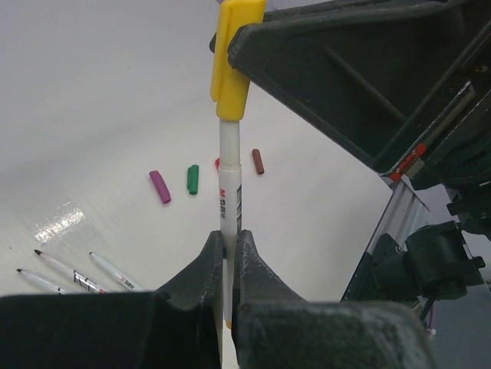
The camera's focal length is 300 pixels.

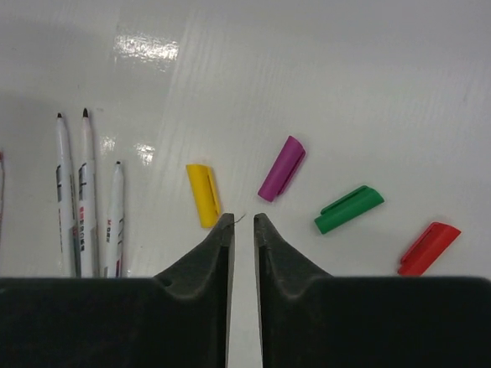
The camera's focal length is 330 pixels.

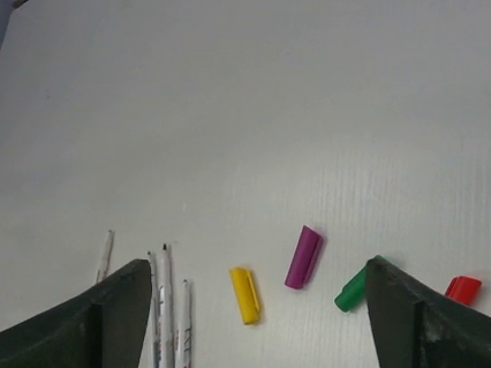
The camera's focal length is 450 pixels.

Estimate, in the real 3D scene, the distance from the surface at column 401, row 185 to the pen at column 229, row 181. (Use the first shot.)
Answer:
It comes to 65.4cm.
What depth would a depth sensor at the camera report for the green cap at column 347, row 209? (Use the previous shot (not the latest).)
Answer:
Around 19.7cm.
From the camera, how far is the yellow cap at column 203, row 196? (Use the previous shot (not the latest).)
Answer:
The yellow cap at column 203, row 196 sits about 20.8cm away.
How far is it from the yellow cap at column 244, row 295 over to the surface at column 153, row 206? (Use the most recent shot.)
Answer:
It's about 14.6cm.
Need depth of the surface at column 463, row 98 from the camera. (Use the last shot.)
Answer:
That's 26.6cm.
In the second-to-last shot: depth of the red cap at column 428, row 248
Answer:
Depth: 19.0cm.
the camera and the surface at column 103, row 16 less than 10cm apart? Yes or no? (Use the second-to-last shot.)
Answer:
No.
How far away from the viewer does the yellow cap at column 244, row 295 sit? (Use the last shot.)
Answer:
31.1cm from the camera.
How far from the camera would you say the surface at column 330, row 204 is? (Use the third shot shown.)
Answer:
The depth is 30.0cm.
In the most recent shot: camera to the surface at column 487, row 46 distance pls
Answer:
It's about 26.7cm away.
